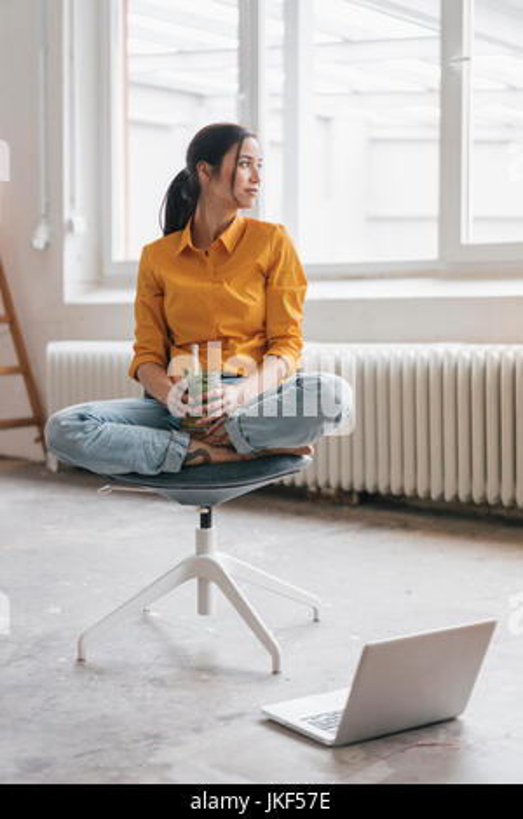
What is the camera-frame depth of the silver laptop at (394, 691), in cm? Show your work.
Edges: (262, 713), (484, 658)
Actual span across the line of sight: about 35.2 cm
Span in the image = sqrt((484 - 262)^2 + (713 - 658)^2) = 229 px
Focal length: about 1050 px
Distance = focal length * actual span / span in the image = 1050 * 35.2 / 229 = 161.4 cm
